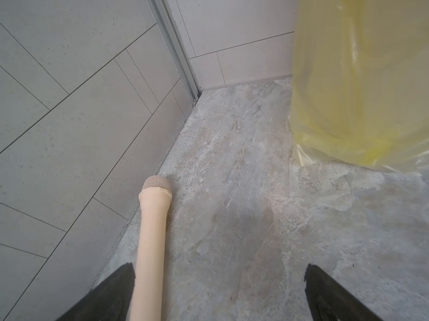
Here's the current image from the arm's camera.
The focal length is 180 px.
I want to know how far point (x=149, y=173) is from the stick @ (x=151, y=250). Roughly 22.3cm in a straight line.
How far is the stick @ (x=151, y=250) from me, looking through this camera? Close to 22.5cm.
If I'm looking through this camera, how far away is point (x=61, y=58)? It's 28.6cm away.
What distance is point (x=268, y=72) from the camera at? 46.1cm or so.
